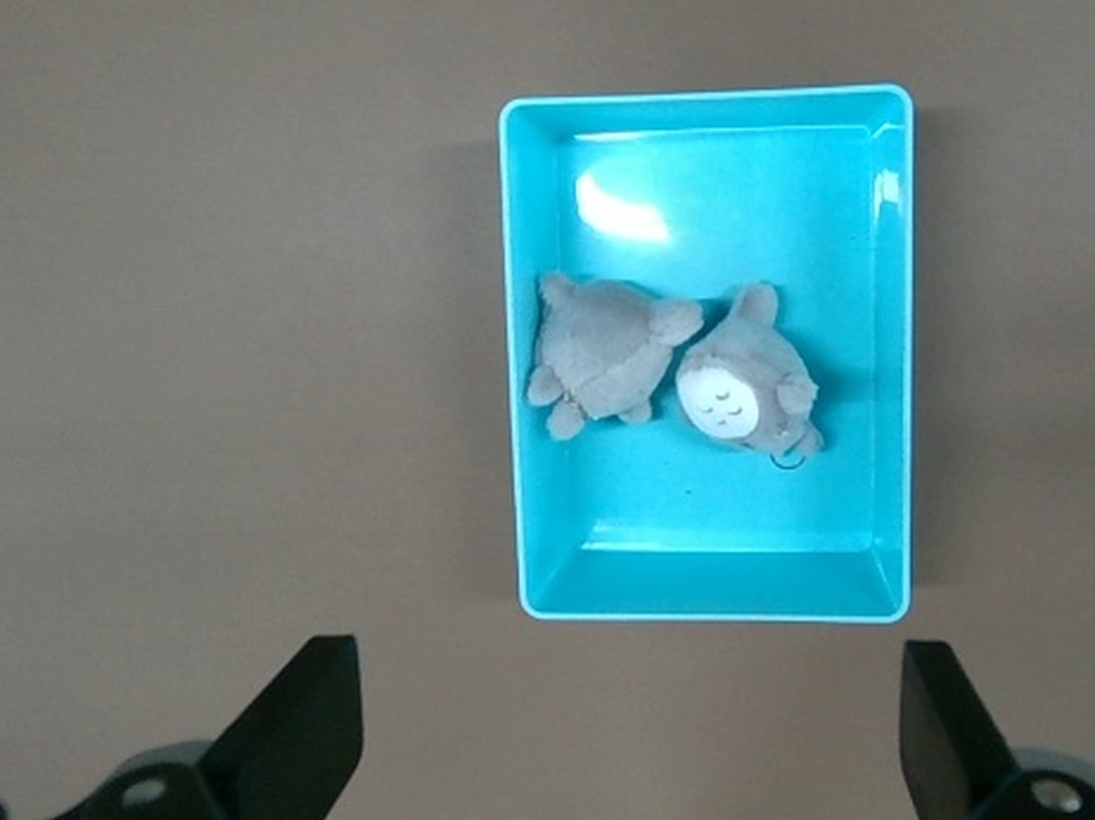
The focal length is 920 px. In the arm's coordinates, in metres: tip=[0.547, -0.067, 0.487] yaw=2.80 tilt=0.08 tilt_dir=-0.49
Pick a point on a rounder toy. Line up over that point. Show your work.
Rounder toy: at (603, 349)
Where the gripper would land: (725, 393)
Offset right in the picture ~ -0.076 m
Offset up in the picture ~ 0.029 m
Picture right, in the arm's axes = (cos(yaw), sin(yaw)) = (cos(2.80), sin(2.80)) = (-0.942, 0.335)
Picture up, in the arm's axes = (-sin(yaw), cos(yaw)) = (-0.335, -0.942)
Move = offset right * picture right + offset up * picture up = -0.076 * (-0.942, 0.335) + 0.029 * (-0.335, -0.942) = (0.062, -0.053) m
New position = tip + move = (0.547, -0.067) + (0.062, -0.053) = (0.609, -0.120) m
Distance to move = sqrt(0.062**2 + (-0.053)**2) = 0.082 m
Lined up already (within 0.02 m)? 0.082 >= 0.02, so no
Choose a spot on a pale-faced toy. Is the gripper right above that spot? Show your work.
Pale-faced toy: at (747, 399)
Where the gripper would land: (725, 393)
Offset right in the picture ~ 0.015 m
Offset up in the picture ~ -0.003 m
Picture right, in the arm's axes = (cos(yaw), sin(yaw)) = (cos(2.80), sin(2.80)) = (-0.942, 0.335)
Picture up, in the arm's axes = (-sin(yaw), cos(yaw)) = (-0.335, -0.942)
Move = offset right * picture right + offset up * picture up = 0.015 * (-0.942, 0.335) + (-0.003) * (-0.335, -0.942) = (-0.013, 0.008) m
New position = tip + move = (0.547, -0.067) + (-0.013, 0.008) = (0.534, -0.059) m
Distance to move = sqrt((-0.013)**2 + 0.008**2) = 0.015 m
Lined up (within 0.02 m)? 0.015 < 0.02, so yes
